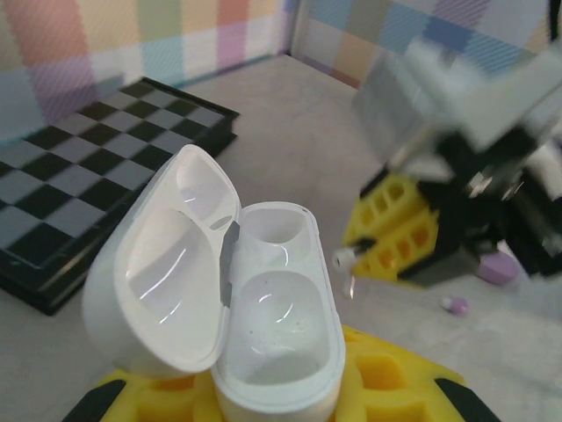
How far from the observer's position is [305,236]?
0.261 feet

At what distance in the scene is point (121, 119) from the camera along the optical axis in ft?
1.528

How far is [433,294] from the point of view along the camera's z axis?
15.64 inches

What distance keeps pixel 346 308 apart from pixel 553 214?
0.255m

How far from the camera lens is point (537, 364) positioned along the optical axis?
1.171 ft

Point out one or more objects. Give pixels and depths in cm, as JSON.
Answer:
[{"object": "white charging case", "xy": [274, 326], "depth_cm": 6.1}]

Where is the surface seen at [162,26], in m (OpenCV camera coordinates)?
(-0.191, -0.312, 0.576)

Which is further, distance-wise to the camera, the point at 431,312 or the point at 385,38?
the point at 385,38

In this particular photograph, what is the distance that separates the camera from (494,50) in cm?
63.8

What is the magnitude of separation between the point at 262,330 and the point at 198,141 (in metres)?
0.430

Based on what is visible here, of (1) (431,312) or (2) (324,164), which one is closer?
(1) (431,312)

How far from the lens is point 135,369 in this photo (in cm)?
5.1

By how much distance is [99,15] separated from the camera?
0.489 m

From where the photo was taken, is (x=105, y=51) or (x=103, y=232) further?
(x=105, y=51)

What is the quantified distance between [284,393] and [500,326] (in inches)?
16.86

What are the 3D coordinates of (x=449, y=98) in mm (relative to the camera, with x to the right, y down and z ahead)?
(51, -34, 101)

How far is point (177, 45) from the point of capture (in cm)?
62.1

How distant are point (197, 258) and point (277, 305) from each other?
0.017 meters
